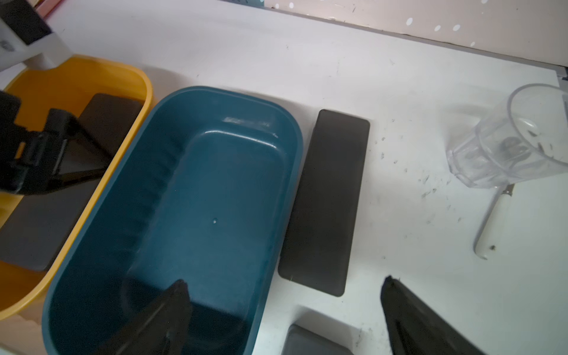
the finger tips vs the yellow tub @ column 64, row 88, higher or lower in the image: lower
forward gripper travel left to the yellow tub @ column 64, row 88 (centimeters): 21
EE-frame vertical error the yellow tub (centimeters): up by 7
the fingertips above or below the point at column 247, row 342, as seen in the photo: above
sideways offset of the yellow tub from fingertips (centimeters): left by 28
